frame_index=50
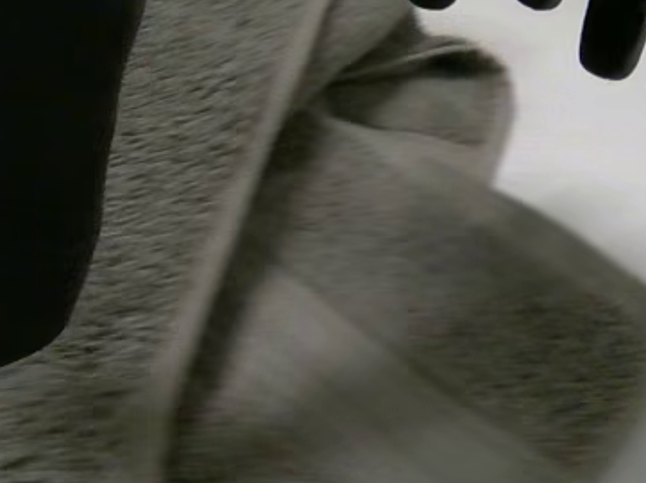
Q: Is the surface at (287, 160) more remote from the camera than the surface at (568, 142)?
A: No.
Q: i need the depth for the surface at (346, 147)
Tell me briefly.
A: Roughly 23.2 centimetres.
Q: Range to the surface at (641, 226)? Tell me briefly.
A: Estimated at 27.1 centimetres.
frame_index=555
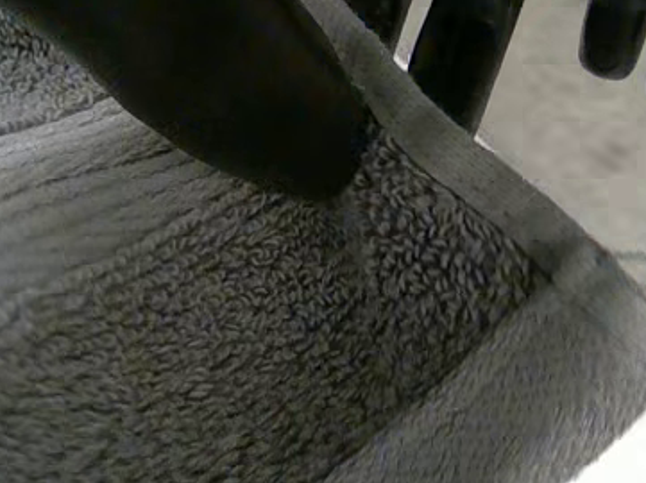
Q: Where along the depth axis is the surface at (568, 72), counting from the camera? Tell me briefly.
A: Approximately 59.6 centimetres.
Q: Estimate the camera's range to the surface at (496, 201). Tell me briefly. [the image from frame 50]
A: 21.3 centimetres, roughly.
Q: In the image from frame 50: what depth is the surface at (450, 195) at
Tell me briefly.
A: I'd say 21.5 centimetres.
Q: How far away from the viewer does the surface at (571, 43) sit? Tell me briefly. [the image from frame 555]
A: About 59.1 centimetres from the camera.
